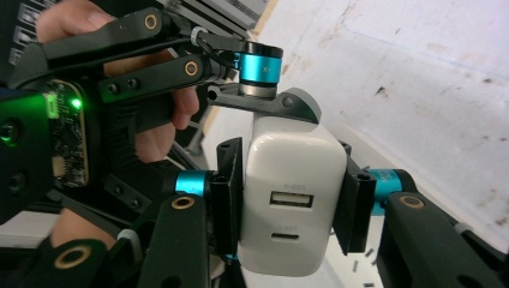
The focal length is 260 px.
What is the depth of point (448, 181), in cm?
17.3
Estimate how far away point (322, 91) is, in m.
0.298
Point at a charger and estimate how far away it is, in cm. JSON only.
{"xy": [291, 162], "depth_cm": 7.5}
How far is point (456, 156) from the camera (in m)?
0.173
